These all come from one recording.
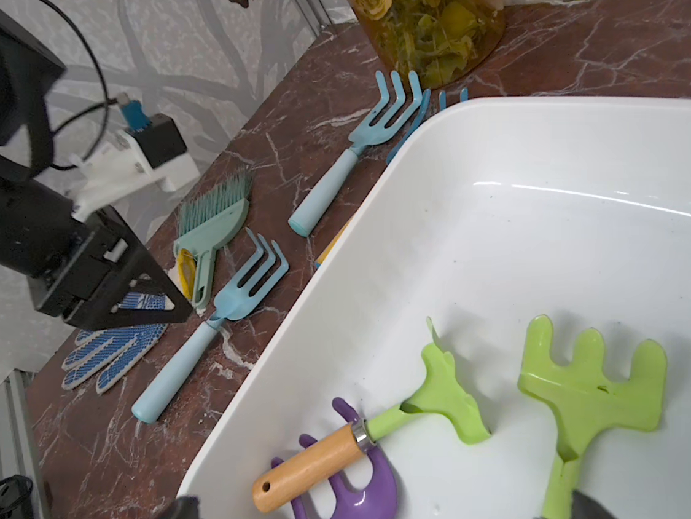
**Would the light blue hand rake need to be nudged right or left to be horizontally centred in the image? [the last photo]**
right

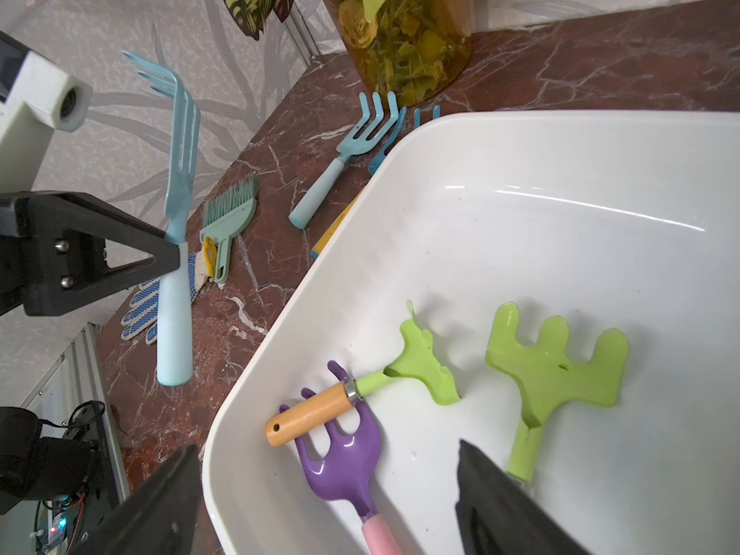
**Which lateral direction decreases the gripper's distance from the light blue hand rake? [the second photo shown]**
left

